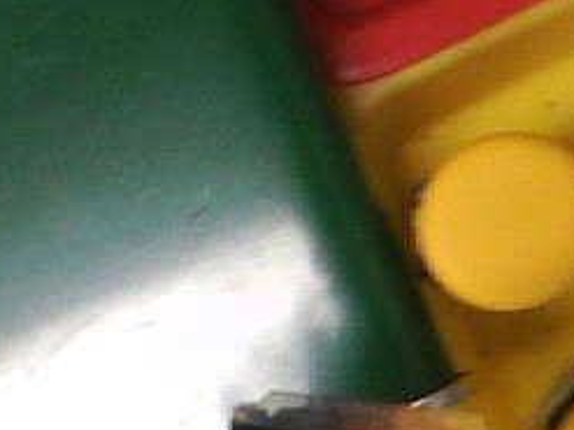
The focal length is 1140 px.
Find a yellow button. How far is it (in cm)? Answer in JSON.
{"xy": [507, 224], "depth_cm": 24.3}
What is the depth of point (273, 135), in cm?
25.9
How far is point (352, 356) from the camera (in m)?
0.26
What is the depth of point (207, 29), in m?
0.26
